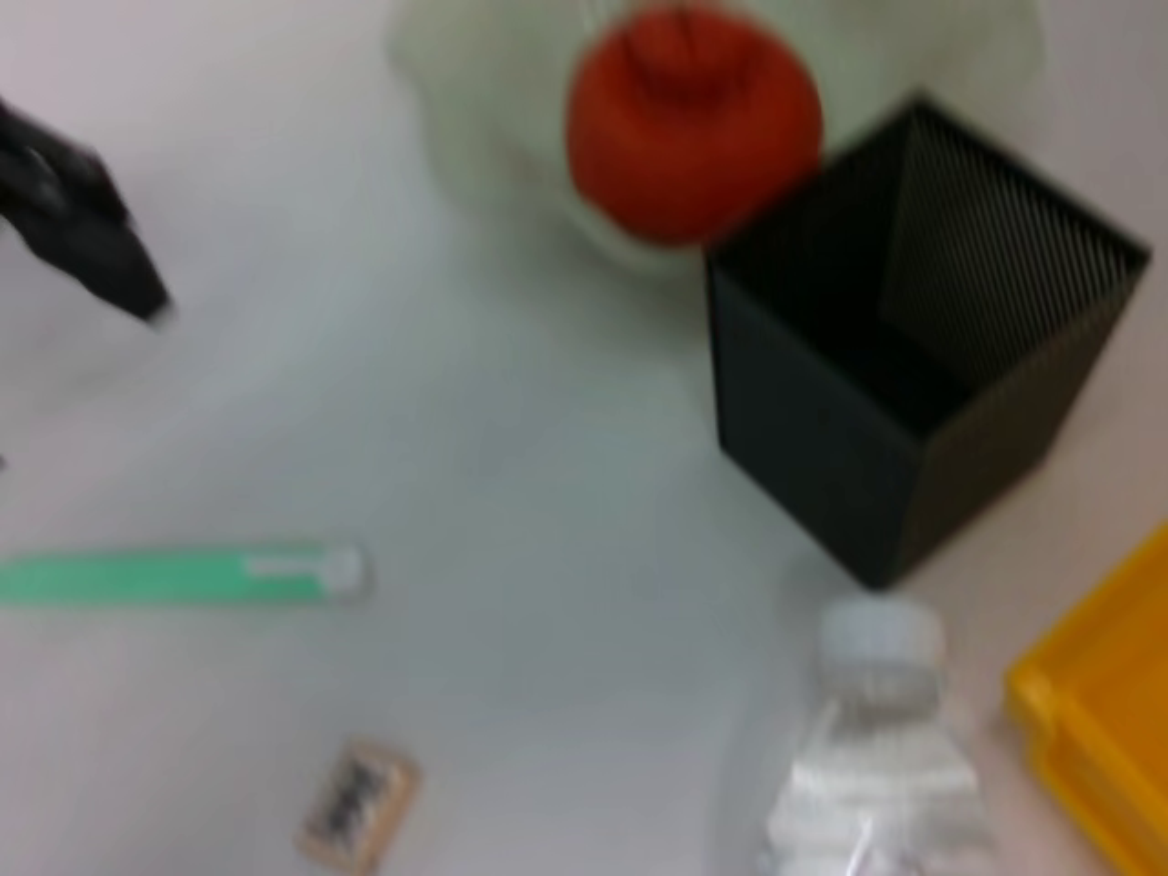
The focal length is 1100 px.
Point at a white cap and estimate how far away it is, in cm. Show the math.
Location: (865, 630)
Edge pixels: (820, 630), (944, 639)
Span in the image = √((944 − 820)² + (639 − 630)²) = 124 px
True span ≈ 3.1 cm
Depth = focal length × true span / span in the image = 1100 × 3.1 / 124 = 27.5 cm
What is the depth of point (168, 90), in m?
0.481
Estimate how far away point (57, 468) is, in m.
0.388
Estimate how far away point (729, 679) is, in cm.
32.3
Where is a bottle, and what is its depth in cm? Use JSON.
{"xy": [882, 792], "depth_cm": 29.7}
